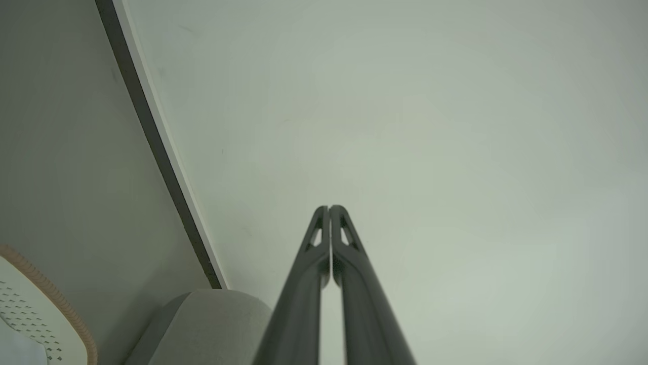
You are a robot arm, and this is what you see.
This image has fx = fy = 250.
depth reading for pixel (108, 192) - 21.2 inches
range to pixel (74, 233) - 18.2 inches
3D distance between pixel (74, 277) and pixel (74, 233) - 3.4 inches
